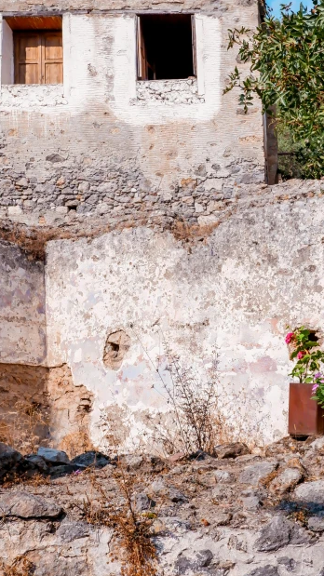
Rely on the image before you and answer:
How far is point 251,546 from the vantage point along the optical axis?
550cm

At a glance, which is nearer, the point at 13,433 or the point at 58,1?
the point at 13,433

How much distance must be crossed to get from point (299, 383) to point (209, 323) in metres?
1.77

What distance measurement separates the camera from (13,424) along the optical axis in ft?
31.7

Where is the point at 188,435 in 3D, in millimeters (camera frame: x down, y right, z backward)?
(1505, 273, -9102)

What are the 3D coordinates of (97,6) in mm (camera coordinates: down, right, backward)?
(-4300, -989, -13264)

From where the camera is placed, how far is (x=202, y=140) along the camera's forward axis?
42.4ft

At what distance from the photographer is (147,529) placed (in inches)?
219

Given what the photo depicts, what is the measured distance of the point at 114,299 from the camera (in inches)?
392

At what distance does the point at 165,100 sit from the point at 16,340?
4853 mm

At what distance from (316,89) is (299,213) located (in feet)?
8.14

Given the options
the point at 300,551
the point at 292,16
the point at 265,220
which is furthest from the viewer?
the point at 265,220

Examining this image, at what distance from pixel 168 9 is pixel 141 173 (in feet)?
8.50

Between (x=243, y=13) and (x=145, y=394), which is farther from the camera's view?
(x=243, y=13)

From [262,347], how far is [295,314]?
48cm

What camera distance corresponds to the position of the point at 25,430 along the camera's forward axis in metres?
9.67

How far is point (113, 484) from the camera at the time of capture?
625cm

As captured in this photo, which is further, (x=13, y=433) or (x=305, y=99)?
(x=13, y=433)

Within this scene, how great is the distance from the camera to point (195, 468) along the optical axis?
663 centimetres

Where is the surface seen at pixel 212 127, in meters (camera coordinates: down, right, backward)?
(-2.38, 0.75, -12.93)

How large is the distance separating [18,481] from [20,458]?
217 millimetres

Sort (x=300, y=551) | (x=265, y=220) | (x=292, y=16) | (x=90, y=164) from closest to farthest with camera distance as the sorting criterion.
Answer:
(x=300, y=551)
(x=292, y=16)
(x=265, y=220)
(x=90, y=164)

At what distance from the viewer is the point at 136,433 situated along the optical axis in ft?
31.0
